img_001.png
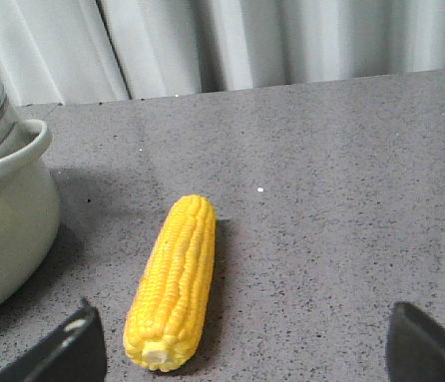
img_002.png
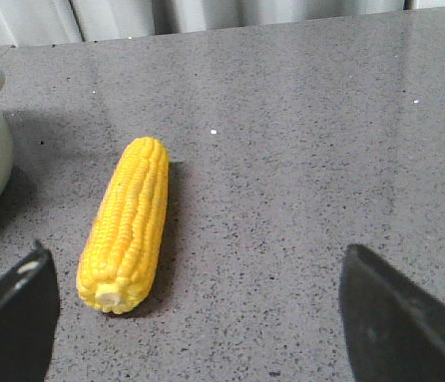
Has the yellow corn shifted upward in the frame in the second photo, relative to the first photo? Yes.
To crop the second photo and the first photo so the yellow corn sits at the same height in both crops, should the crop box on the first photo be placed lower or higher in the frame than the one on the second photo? Lower.
